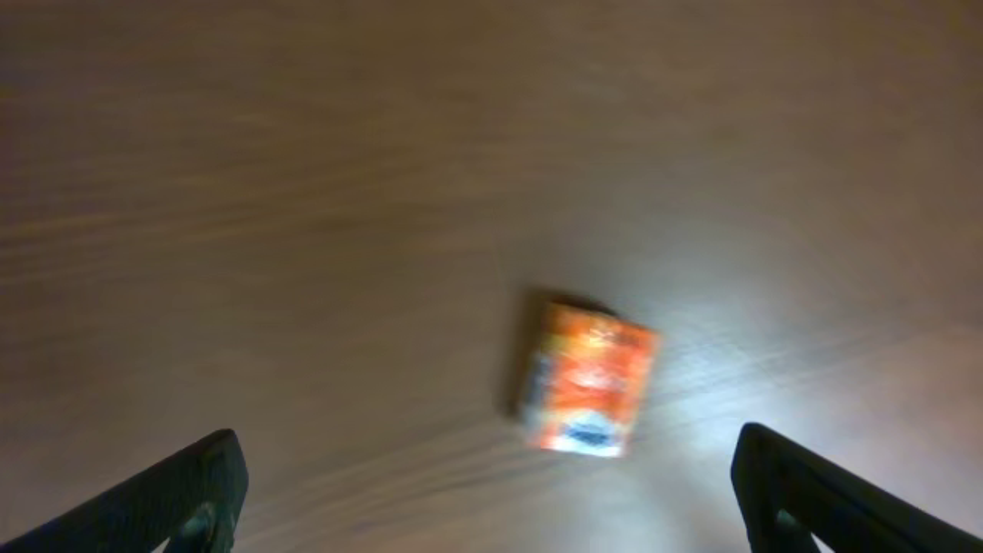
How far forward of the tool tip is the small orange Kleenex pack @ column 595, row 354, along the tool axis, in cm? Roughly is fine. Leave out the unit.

14

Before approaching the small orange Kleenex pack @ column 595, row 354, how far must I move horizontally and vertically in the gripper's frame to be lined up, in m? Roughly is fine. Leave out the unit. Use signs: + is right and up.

(+0.05, -0.08)

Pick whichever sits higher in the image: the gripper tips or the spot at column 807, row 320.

the spot at column 807, row 320

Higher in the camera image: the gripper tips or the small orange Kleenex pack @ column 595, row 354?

the small orange Kleenex pack @ column 595, row 354

